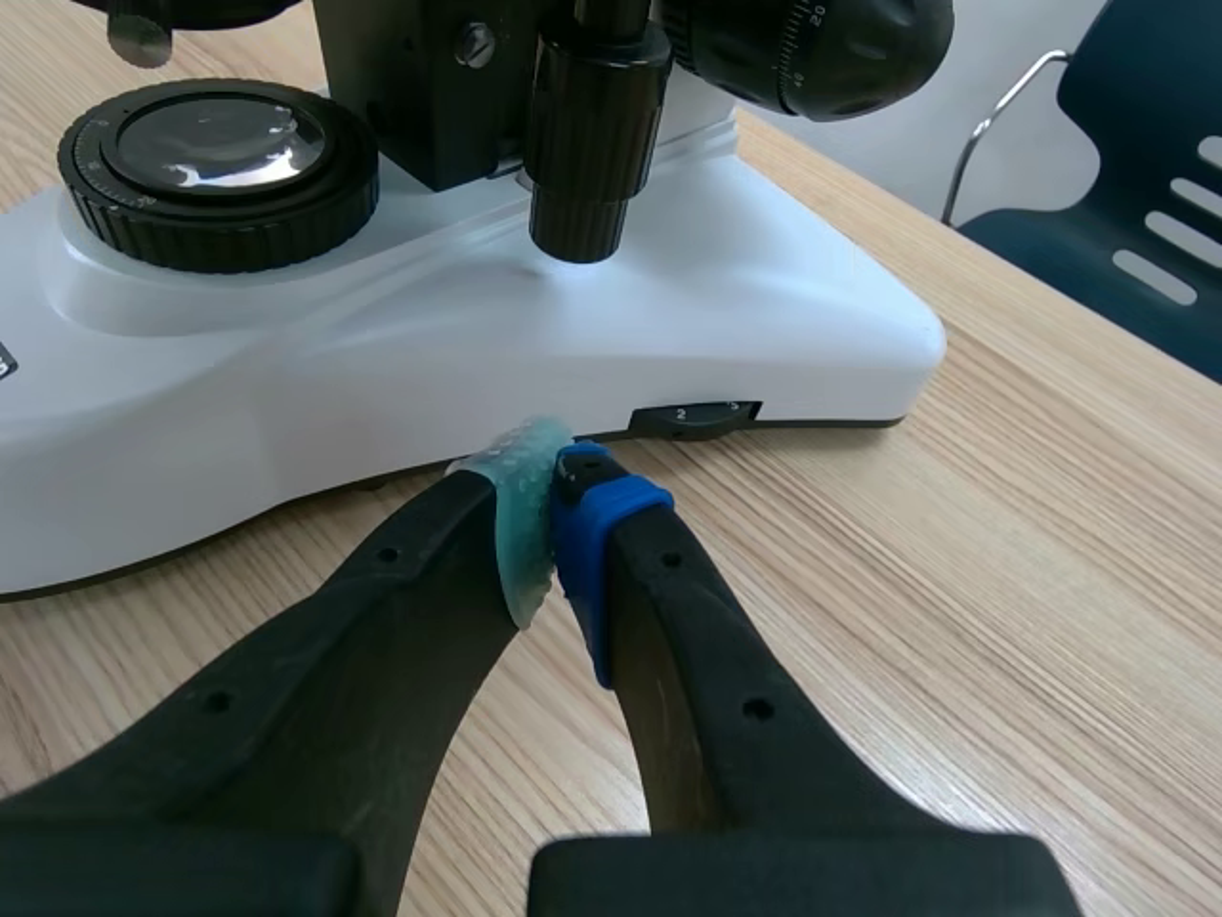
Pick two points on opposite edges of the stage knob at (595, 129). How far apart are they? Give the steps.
Actual size: about 2.6 cm
Edges: (527, 122), (656, 137)
Size in the image = sqrt((656 - 527)^2 + (137 - 122)^2) = 130 px
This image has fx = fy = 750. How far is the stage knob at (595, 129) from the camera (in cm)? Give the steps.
Distance = focal length * actual size / size in the image = 750 * 2.6 / 130 = 15.0 cm
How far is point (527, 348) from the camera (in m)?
0.192
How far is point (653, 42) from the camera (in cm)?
13.8
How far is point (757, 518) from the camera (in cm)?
23.4
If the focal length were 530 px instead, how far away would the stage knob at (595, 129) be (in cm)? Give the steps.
Distance = focal length * actual size / size in the image = 530 * 2.6 / 130 = 10.6 cm
